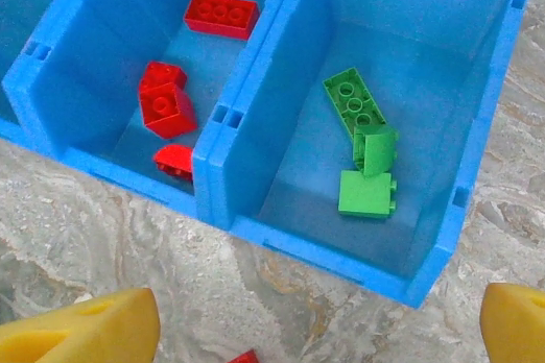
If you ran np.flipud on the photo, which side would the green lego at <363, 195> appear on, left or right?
Right
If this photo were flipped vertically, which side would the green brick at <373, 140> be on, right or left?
Right
